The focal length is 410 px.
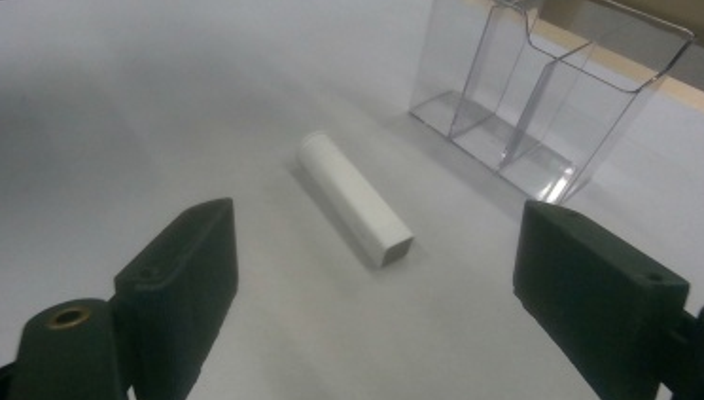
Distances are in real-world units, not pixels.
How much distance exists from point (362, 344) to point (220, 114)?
0.190 metres

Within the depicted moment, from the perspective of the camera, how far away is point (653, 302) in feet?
0.216

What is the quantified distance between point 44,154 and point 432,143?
25.3 centimetres

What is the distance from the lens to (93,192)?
231mm

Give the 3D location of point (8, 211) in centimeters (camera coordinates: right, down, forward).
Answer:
(-18.7, 0.6, 21.6)

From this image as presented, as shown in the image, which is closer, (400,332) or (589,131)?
(400,332)

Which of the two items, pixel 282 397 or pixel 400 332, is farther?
pixel 400 332

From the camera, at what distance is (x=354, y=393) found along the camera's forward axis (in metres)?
0.174

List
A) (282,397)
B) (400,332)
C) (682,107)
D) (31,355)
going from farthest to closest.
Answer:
(682,107) > (400,332) > (282,397) > (31,355)

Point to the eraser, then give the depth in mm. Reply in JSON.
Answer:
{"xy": [354, 196], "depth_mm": 223}

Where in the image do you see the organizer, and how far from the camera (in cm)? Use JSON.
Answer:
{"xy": [545, 91], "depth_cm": 22.6}

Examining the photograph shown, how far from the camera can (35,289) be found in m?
0.188

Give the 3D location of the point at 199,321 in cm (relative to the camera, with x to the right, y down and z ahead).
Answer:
(-2.7, 2.2, 7.3)

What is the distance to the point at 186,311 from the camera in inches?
2.65

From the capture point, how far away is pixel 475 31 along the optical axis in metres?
0.239

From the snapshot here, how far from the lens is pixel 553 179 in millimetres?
247

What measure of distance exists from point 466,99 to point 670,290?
218 millimetres

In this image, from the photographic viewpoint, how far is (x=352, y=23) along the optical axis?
0.410 m

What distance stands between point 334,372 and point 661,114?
35.3 centimetres
